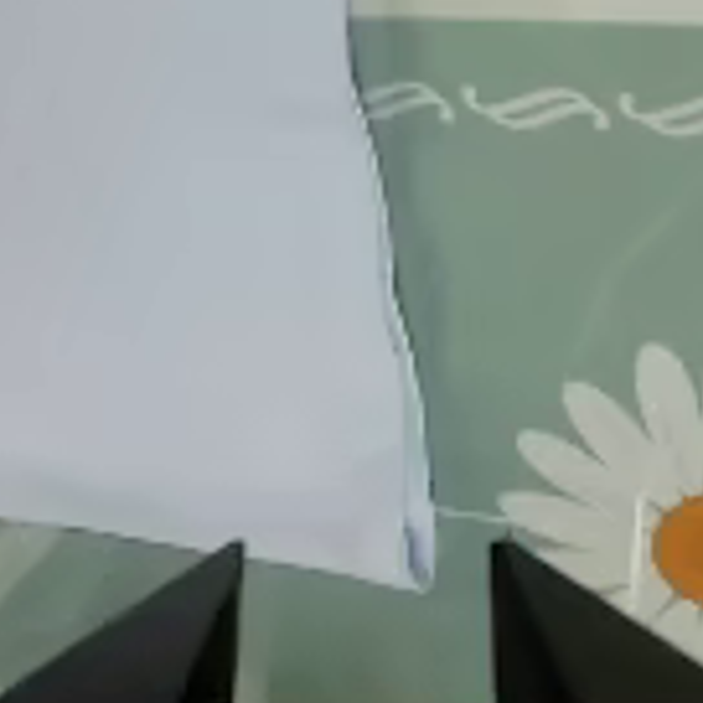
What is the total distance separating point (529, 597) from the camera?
0.170 metres

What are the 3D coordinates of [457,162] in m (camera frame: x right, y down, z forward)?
(0.025, -0.045, 0.284)

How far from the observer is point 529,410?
0.311 m

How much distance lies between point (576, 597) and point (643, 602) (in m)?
0.172

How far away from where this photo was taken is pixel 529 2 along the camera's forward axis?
0.260 m

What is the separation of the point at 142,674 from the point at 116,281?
0.673ft

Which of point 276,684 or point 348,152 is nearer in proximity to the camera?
point 348,152

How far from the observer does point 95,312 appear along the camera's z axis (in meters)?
0.342

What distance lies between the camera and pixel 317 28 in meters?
0.278

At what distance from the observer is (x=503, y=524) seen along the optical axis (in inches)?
13.09

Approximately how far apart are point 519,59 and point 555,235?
0.043 metres

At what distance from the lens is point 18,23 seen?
0.995 ft

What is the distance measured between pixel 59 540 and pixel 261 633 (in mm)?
75

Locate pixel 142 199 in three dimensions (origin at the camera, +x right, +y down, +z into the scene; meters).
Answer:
(-0.056, -0.041, 0.317)

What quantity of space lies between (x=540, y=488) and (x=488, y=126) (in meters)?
0.103

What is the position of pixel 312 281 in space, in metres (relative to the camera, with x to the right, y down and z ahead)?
(-0.010, -0.018, 0.313)

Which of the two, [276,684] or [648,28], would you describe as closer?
[648,28]

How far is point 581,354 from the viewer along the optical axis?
0.298 meters

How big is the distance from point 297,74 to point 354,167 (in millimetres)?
26

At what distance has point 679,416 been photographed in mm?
298

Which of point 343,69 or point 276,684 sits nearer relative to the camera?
point 343,69
